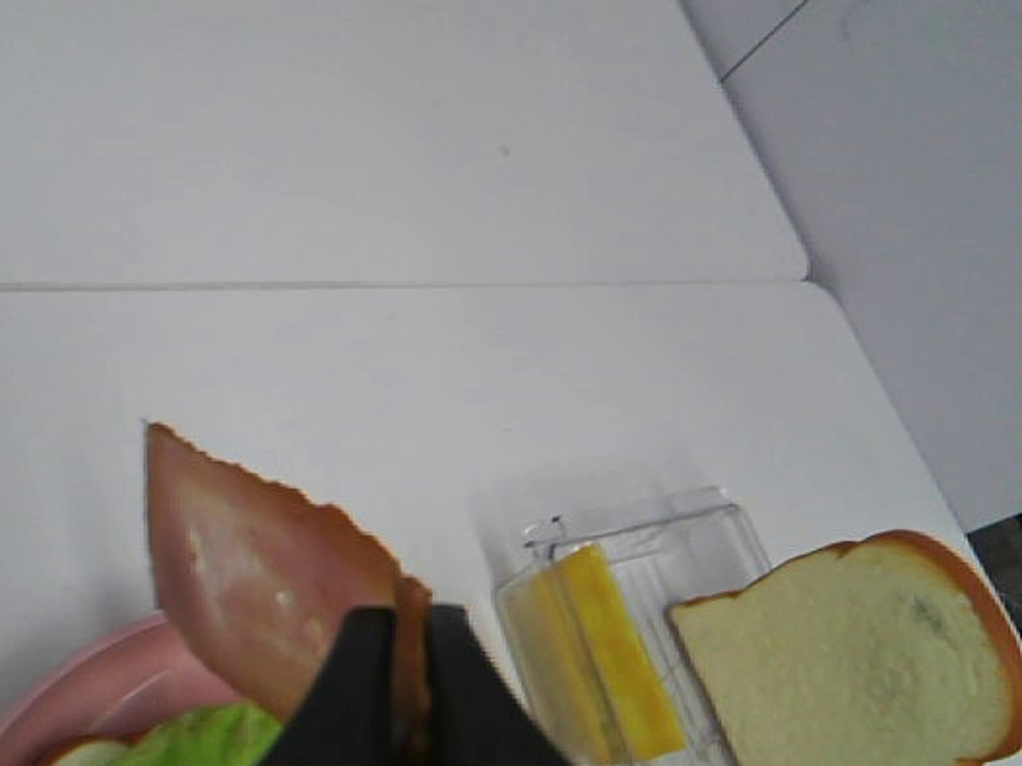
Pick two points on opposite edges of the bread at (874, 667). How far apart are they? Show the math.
True size ≈ 13.1 cm
Edges: (724, 727), (1005, 616)
Size in the image = √((1005 - 724)² + (727 - 616)²) = 302 px
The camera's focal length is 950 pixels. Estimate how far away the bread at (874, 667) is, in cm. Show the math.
Distance from the camera = focal length · true size / size in the image = 950 · 13.1 / 302 = 41.2 cm
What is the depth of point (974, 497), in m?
0.653
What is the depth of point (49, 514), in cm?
35.0
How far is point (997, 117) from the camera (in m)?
0.612
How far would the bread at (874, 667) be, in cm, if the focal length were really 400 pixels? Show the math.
Distance from the camera = focal length · true size / size in the image = 400 · 13.1 / 302 = 17.4 cm
